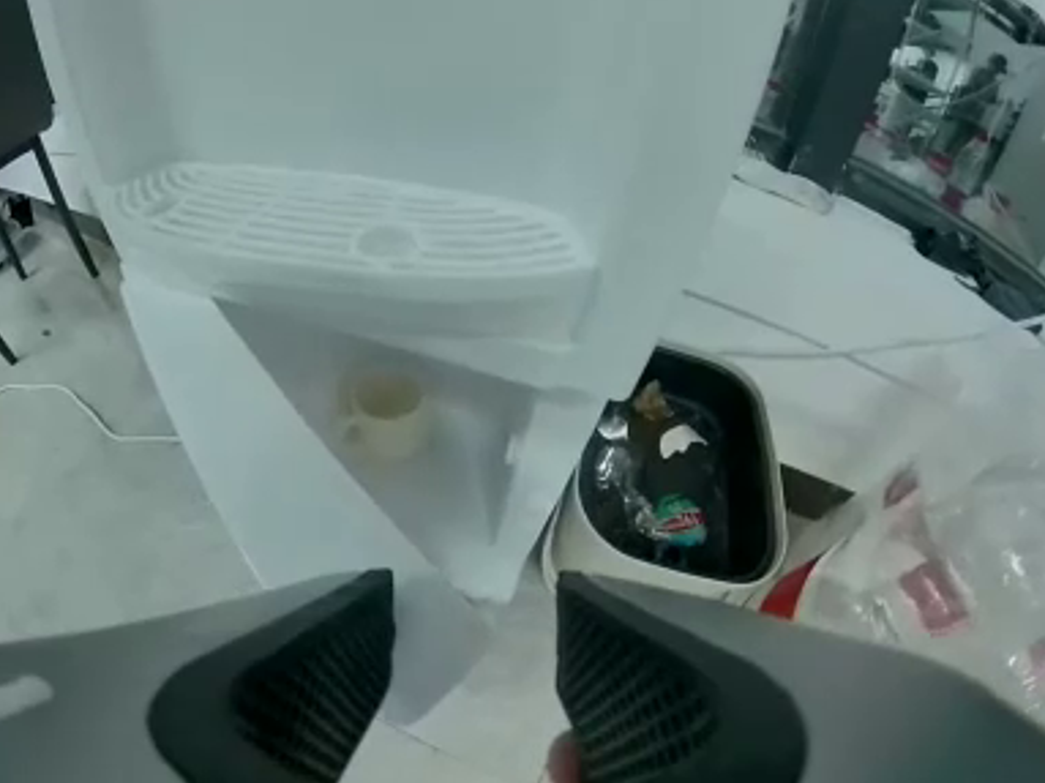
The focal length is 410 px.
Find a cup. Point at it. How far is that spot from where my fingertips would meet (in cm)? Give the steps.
Where the fingertips would meet: at (446, 563), depth ≈ 10.7 cm
Cup: at (383, 413), depth ≈ 41.9 cm
Forward = object depth - fingertip depth = 41.9 - 10.7 = 31.2 cm
Right of the fingertips ≈ -8.5 cm
Down from the fingertips ≈ -0.8 cm
Straight-line distance = √(forward² + right² + down²) = √(31.2² + (-8.5)² + (-0.8)²) = 32.3 cm
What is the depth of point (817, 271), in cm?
36.9
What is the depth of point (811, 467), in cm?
46.8
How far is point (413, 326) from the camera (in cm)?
14.2
